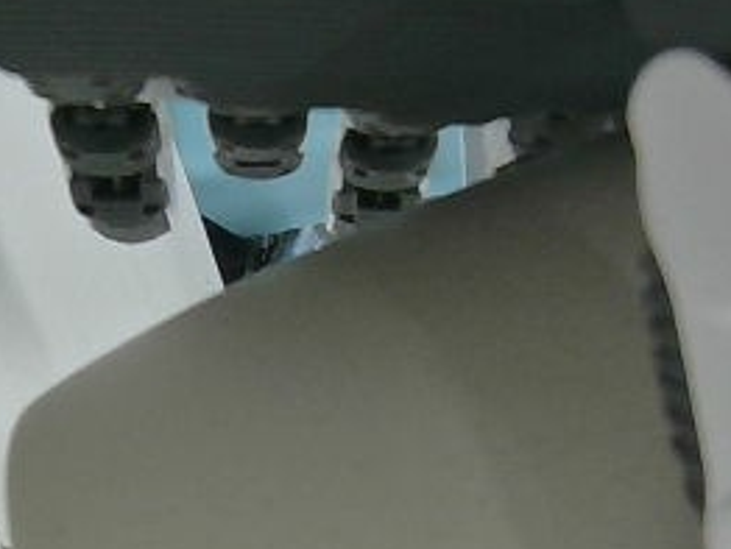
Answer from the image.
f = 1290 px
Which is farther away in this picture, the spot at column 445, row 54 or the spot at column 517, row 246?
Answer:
The spot at column 517, row 246.
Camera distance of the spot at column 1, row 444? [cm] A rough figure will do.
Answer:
Approximately 27 cm.
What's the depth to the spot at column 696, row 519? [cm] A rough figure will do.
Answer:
Approximately 11 cm.
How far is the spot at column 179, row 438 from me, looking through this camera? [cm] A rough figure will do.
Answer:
Approximately 13 cm.
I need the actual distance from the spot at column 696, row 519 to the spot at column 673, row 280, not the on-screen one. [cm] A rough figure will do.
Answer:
Approximately 3 cm.
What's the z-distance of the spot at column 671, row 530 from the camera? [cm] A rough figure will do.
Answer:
Approximately 11 cm.
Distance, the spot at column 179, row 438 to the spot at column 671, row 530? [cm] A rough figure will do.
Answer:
Approximately 5 cm.
